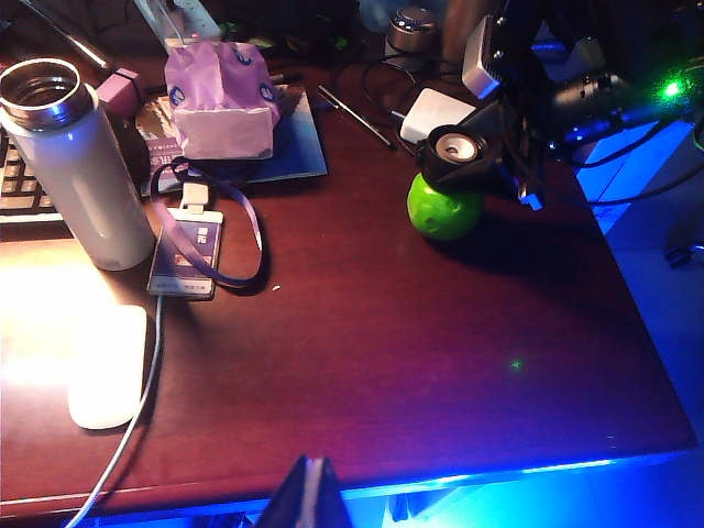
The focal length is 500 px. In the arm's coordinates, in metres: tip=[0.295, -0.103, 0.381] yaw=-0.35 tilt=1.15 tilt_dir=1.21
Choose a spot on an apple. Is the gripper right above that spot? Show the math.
Apple: at (444, 209)
Spot straight below the gripper: below the image
Gap right in the image ~ 0.100 m
Gap up in the image ~ 0.321 m
Image right, in the arm's axes = (cos(yaw), sin(yaw)) = (cos(-0.35), sin(-0.35)) = (0.939, -0.343)
Image up, in the arm's axes = (-sin(yaw), cos(yaw)) = (0.343, 0.939)
Move = gap right * image right + gap up * image up = 0.100 * (0.939, -0.343) + 0.321 * (0.343, 0.939) = (0.204, 0.267) m
New position = tip + move = (0.295, -0.103) + (0.204, 0.267) = (0.499, 0.164) m
Length of the move = sqrt(0.204**2 + 0.267**2) = 0.336 m
Lined up (within 0.02 m)? 0.336 >= 0.02, so no
